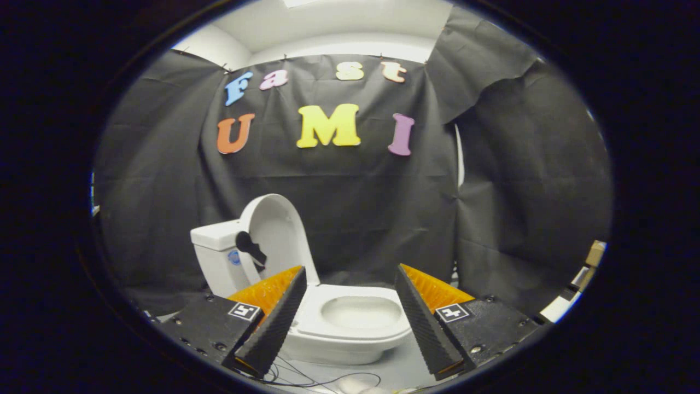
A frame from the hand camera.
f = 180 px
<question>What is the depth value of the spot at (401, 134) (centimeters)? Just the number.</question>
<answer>101.0</answer>
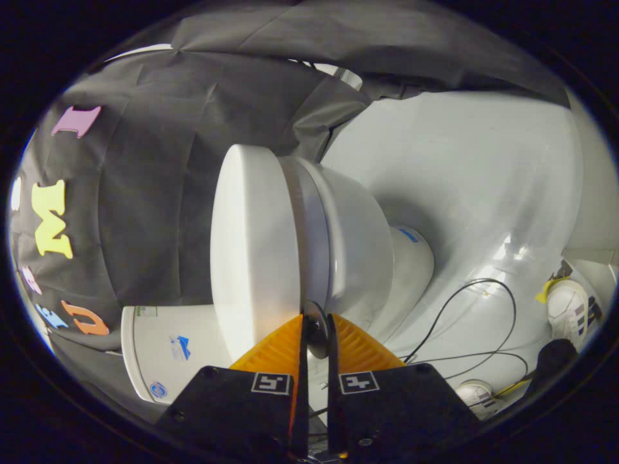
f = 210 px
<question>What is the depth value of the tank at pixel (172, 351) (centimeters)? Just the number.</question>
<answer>32.5</answer>
